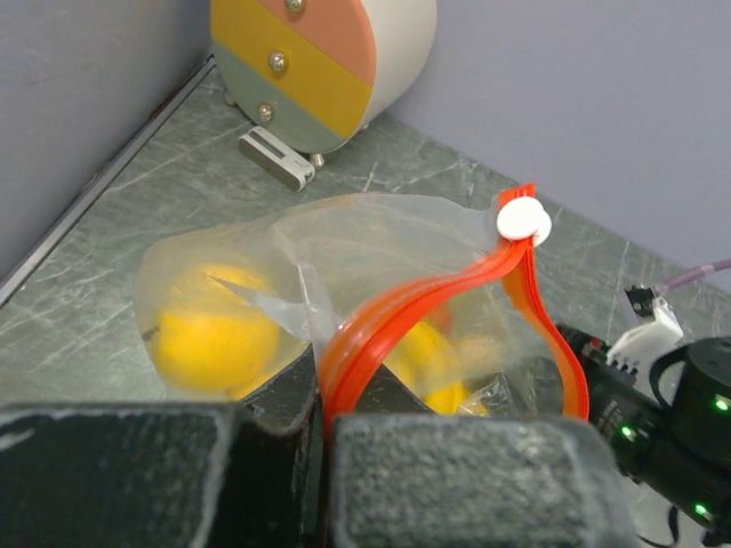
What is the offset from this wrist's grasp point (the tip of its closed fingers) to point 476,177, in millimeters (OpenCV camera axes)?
(190, -188, 610)

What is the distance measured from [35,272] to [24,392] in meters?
0.121

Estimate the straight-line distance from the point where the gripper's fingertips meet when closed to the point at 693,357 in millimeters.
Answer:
244

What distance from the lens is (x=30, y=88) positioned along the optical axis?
1.233 feet

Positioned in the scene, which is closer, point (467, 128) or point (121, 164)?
point (121, 164)

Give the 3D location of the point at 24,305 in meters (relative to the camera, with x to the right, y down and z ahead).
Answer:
(-0.325, 0.027, 0.423)

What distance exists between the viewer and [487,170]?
777 millimetres

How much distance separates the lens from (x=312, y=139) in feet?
1.897

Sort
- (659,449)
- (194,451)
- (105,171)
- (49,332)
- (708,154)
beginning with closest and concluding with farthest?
(194,451) → (659,449) → (49,332) → (105,171) → (708,154)

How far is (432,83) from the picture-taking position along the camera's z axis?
0.692m

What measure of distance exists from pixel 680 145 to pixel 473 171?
11.99 inches

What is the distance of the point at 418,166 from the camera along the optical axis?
0.719m

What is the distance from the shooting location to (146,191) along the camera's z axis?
1.725ft

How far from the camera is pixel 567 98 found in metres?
0.654

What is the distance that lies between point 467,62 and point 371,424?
71.2 centimetres

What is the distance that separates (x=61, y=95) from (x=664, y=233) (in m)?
0.918

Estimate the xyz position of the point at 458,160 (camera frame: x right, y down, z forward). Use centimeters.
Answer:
(16.1, -20.0, 76.4)

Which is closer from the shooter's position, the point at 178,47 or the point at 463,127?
the point at 178,47

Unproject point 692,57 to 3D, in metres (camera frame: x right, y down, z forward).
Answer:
(0.420, -0.281, 0.566)

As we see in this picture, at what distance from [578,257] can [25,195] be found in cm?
76.6

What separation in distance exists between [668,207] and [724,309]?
257 millimetres

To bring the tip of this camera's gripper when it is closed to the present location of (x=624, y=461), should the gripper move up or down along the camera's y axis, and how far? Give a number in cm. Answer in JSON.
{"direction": "down", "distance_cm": 11.7}

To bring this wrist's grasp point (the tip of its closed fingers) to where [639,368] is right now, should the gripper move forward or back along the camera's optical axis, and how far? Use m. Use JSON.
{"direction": "forward", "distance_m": 0.207}

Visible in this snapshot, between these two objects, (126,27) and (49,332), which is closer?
(49,332)

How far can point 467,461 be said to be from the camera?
0.032 m

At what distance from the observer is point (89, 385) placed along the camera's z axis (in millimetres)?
411

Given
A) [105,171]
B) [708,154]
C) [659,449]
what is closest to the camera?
[659,449]
